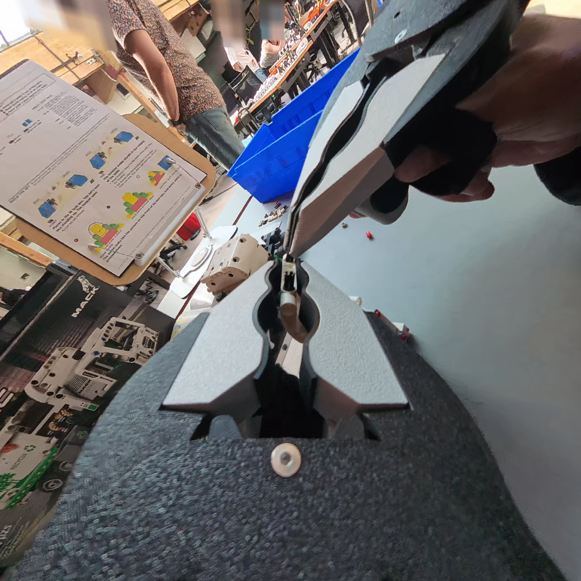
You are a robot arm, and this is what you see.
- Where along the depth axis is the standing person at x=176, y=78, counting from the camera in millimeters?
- 1400 millimetres.
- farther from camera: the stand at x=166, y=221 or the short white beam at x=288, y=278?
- The stand.
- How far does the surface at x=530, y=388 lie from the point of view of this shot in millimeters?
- 143 millimetres.
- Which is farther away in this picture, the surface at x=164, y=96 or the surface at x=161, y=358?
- The surface at x=164, y=96.
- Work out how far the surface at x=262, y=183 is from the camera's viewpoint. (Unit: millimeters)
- 541 millimetres.
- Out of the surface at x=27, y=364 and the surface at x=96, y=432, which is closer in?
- The surface at x=96, y=432.
